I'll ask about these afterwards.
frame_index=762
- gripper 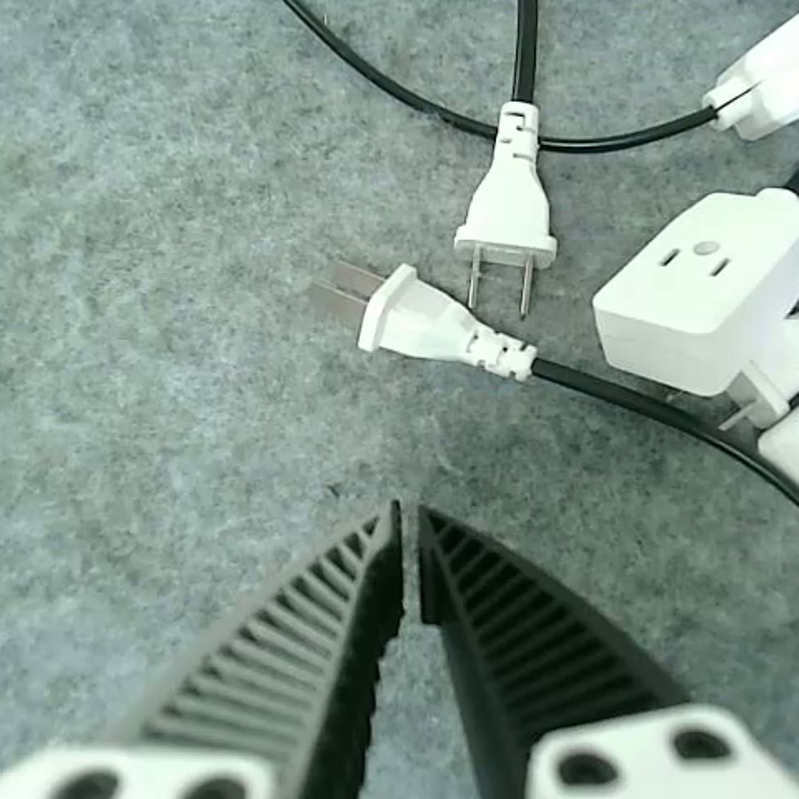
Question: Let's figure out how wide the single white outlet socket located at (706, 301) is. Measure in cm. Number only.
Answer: 2.7

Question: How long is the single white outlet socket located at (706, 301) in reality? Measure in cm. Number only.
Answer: 4.0

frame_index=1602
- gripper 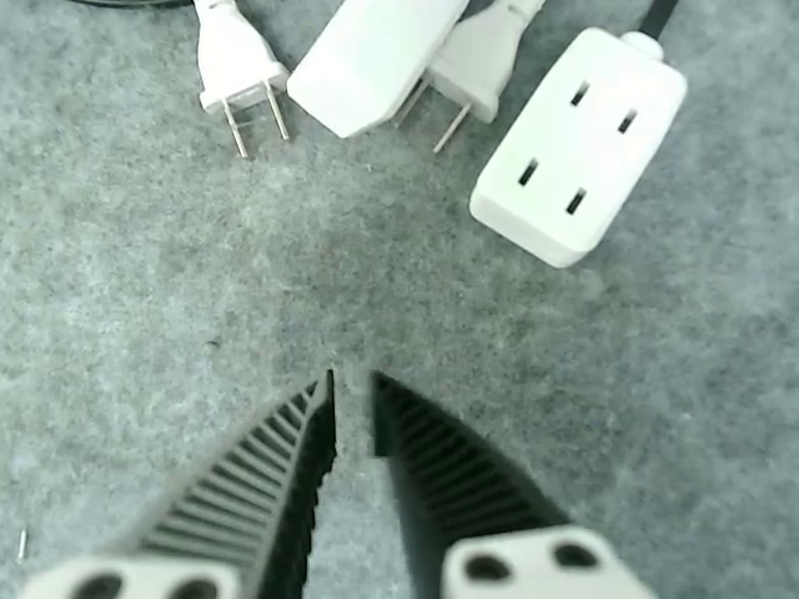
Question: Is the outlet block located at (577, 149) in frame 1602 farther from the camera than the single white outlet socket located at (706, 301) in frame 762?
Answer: no

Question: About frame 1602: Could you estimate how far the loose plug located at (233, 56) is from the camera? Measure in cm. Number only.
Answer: 11.8

